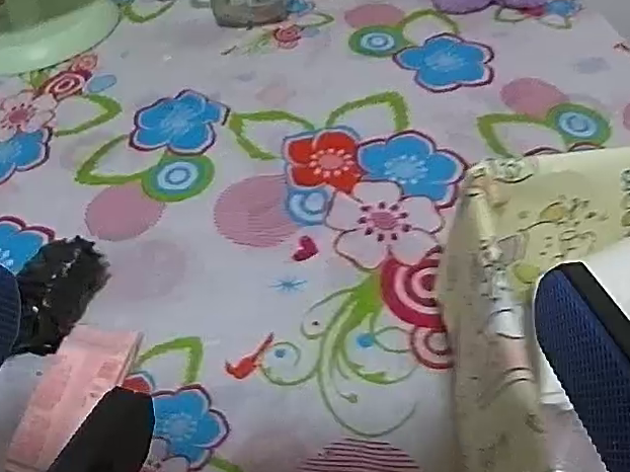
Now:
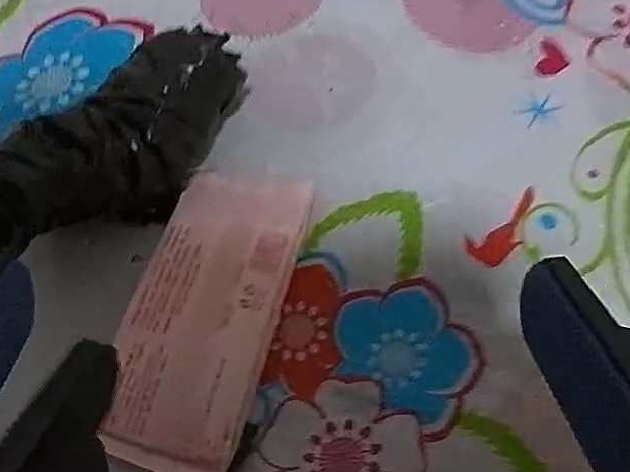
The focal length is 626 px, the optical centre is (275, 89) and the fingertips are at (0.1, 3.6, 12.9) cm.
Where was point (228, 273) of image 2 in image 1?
[85, 379]
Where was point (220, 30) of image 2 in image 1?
[91, 238]
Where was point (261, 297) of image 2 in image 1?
[102, 391]
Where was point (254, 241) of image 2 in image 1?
[101, 363]
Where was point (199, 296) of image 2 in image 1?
[69, 391]
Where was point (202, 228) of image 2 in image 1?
[73, 356]
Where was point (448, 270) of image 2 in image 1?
[213, 381]
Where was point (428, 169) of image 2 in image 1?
[210, 323]
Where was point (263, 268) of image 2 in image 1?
[104, 377]
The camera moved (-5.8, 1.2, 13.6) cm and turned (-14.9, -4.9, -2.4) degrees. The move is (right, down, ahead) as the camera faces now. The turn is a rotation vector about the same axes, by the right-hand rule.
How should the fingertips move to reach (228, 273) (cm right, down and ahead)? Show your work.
Match in image 1: (85, 379)
Lens distortion: too large to triangulate
Estimated depth ≈ 16.4 cm
Right of the camera ≈ -1.3 cm
Down from the camera ≈ 5.0 cm
From the fingertips = (right, down, depth) − fingertips = (-1.3, 5.0, 16.4) − (0.1, 3.6, 12.9) = (-1.4, 1.4, 3.5) cm
Is that point where the fingertips would close? no
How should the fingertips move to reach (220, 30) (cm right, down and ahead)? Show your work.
Match in image 1: (91, 238)
Lens distortion: too large to triangulate
Estimated depth ≈ 25.1 cm
Right of the camera = (x − centre x) × depth / focal length = (220 − 275) × 25.1 / 626 = -2.2 cm
Down from the camera = (y − centre y) × depth / focal length = (30 − 89) × 25.1 / 626 = -2.4 cm
From the fingertips = (right, down, depth) − fingertips = (-2.2, -2.4, 25.1) − (0.1, 3.6, 12.9) = (-2.3, -6.0, 12.2) cm
Is that point where the fingertips would close? no
